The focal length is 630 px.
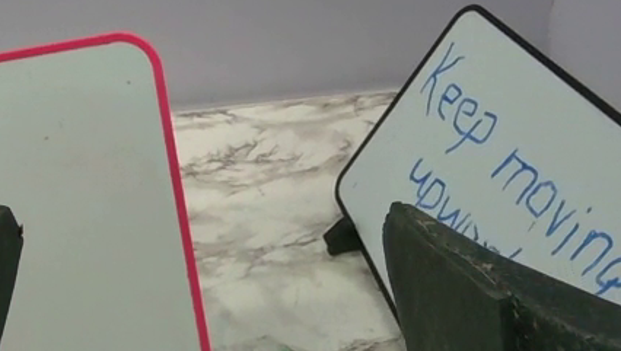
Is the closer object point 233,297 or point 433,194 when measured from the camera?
point 433,194

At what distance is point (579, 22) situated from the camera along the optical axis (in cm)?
69.4

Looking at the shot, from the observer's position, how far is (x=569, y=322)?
80 mm

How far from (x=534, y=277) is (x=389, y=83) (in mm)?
696

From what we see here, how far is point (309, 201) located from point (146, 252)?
0.871ft

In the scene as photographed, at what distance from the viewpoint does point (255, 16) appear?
0.712m

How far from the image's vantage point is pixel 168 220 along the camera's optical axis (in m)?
0.390

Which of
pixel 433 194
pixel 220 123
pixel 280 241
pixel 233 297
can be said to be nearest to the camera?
pixel 433 194

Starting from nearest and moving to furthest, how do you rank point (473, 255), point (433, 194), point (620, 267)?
point (473, 255), point (620, 267), point (433, 194)

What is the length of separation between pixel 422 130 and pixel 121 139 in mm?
255

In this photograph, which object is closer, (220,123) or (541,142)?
(541,142)

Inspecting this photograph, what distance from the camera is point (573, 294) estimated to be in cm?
9.5

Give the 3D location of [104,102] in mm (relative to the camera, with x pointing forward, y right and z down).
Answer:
(379, -129, -45)

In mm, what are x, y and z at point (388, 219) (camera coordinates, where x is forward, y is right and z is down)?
(144, 17, 9)

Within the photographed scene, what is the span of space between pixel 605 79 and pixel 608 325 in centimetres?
64.4

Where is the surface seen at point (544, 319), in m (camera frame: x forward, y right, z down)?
(0.083, 0.028, 0.018)

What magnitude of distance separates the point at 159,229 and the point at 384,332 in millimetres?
215

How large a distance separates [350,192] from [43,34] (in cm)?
40.5

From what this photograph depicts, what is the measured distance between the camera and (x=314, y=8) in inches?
28.05

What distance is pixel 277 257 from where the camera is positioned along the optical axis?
57.9 centimetres

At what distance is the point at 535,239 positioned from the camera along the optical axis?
0.418 metres

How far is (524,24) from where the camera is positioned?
75.5cm

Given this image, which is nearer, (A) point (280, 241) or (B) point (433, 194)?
(B) point (433, 194)
